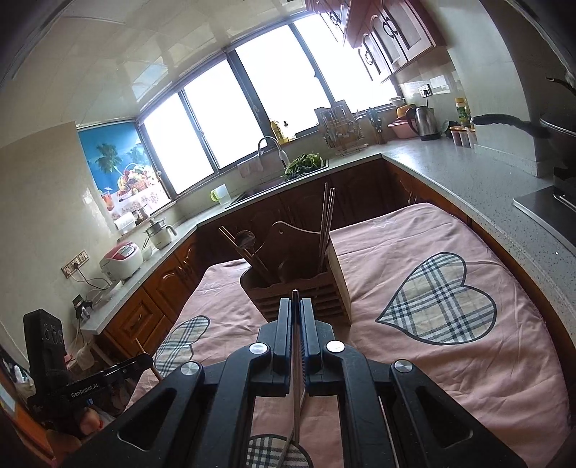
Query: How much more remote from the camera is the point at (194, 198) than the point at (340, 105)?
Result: 0.73 m more distance.
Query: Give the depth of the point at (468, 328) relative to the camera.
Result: I'd estimate 0.22 m.
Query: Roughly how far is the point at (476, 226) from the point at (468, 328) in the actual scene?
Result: roughly 0.29 m
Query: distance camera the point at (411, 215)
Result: Depth: 0.53 m.
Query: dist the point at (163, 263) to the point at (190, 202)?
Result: That's roughly 1.14 m.
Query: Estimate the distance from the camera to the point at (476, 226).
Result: 0.38 m from the camera.
